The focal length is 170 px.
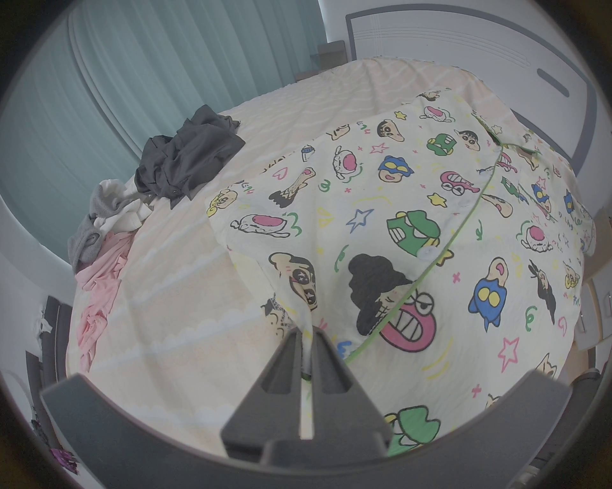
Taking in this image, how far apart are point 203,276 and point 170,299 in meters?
0.059

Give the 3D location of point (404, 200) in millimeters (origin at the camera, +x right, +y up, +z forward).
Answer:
(97, 44, 145)

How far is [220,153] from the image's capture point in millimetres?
287

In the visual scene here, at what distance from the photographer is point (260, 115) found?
0.451m

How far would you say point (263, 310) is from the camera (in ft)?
0.398

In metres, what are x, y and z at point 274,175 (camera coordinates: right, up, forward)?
(-0.042, 0.093, 0.208)

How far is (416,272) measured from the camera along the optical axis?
108 millimetres

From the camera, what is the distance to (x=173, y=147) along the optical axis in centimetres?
24.7

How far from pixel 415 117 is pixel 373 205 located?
222mm

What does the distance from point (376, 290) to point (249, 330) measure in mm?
103

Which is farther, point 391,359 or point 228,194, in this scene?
point 228,194

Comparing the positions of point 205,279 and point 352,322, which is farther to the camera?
point 205,279

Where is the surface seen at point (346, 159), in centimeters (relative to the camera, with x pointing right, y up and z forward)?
(5.4, 11.3, 19.8)

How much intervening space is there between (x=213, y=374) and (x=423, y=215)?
234 millimetres

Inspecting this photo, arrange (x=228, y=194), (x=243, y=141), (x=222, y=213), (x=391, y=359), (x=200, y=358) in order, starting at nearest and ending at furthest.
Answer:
(x=391, y=359), (x=200, y=358), (x=222, y=213), (x=228, y=194), (x=243, y=141)

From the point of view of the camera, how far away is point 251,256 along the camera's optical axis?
12.6 centimetres

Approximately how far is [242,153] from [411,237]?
0.331 m

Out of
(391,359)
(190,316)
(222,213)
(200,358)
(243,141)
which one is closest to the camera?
(391,359)

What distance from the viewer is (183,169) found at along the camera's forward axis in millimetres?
250

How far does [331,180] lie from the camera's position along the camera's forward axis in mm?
184

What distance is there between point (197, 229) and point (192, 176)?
13.0cm

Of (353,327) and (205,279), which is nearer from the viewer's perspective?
(353,327)

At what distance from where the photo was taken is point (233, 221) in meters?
0.153
